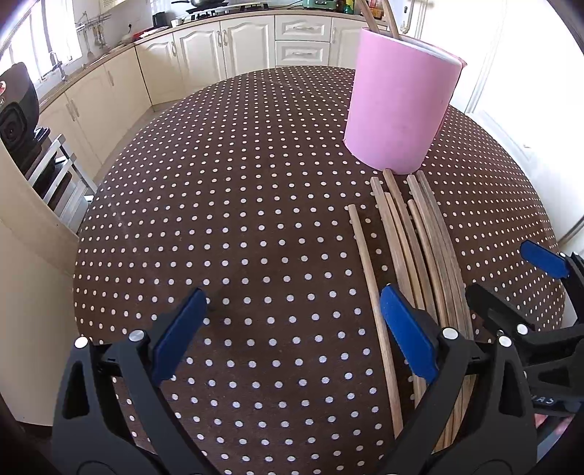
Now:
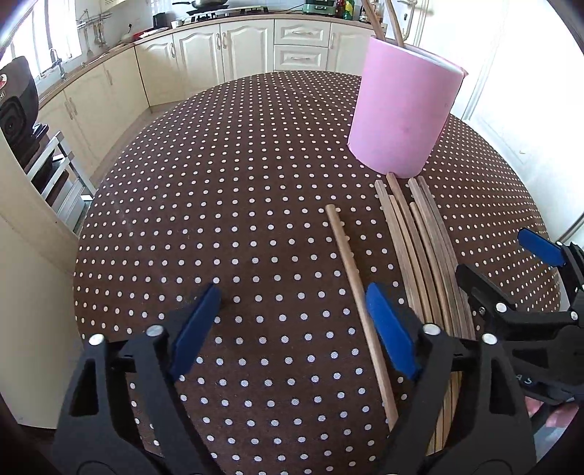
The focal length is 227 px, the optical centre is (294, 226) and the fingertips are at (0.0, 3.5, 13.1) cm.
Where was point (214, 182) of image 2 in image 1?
[207, 182]
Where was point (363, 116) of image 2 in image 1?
[359, 110]
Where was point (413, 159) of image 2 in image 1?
[410, 155]
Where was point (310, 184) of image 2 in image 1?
[303, 183]
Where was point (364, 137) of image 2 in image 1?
[360, 132]
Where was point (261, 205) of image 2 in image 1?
[252, 205]
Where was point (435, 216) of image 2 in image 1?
[434, 213]
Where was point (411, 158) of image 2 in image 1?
[408, 154]
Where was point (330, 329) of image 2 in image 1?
[319, 332]
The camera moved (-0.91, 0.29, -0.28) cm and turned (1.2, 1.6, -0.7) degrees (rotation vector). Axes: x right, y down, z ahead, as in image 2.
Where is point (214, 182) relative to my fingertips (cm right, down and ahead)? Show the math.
Match in image 1: (207, 182)
Lens distortion: too large to triangulate
Depth by eye: about 15.7 cm
Right of the camera: about -5.9 cm
Down from the camera: about -3.3 cm
Offset = (right, down, depth) - fingertips = (-5.9, -3.3, 15.7) - (0.0, 3.5, 13.1) = (-5.9, -6.8, 2.6) cm
Would closing now pinch that exact spot? no
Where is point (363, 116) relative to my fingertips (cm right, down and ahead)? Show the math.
Match in image 1: (359, 110)
Lens distortion: too large to triangulate
Depth by eye: about 16.0 cm
Right of the camera: about 5.5 cm
Down from the camera: about -8.8 cm
Offset = (right, down, depth) - fingertips = (5.5, -8.8, 16.0) - (0.0, 3.5, 13.1) = (5.5, -12.3, 2.9) cm
Would closing now pinch that exact spot? no
